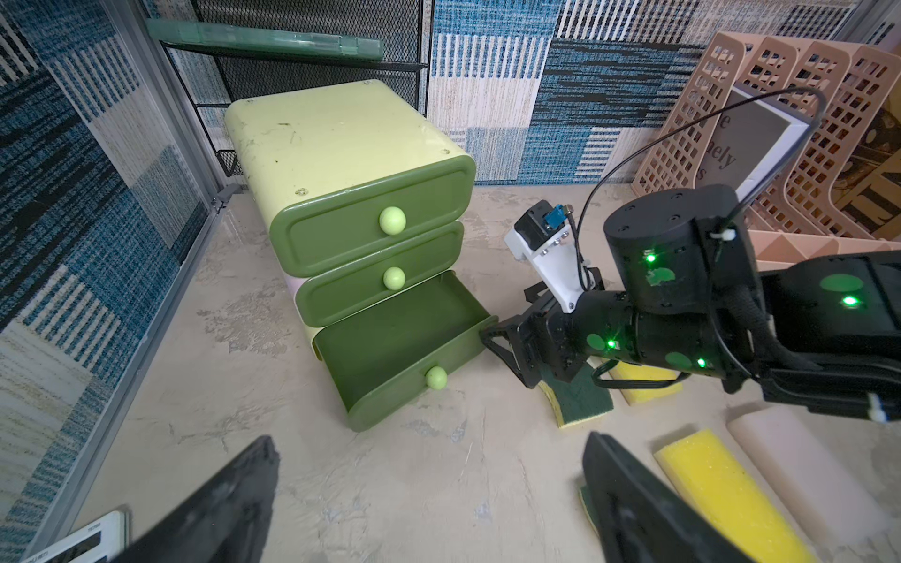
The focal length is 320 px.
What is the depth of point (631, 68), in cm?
57.6
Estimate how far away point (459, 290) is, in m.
0.451
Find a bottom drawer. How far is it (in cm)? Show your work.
Pixel: (380, 348)
Edge pixels: (335, 383), (486, 312)
Span in pixels = sqrt((486 - 335)^2 + (383 - 312)^2) = 167 px
Physical span: about 20.3 cm
Distance from the camera = focal length * physical span / span in pixels = 320 * 20.3 / 167 = 38.9 cm
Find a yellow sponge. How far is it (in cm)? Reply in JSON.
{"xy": [711, 482], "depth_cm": 32.0}
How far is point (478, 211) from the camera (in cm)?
61.2
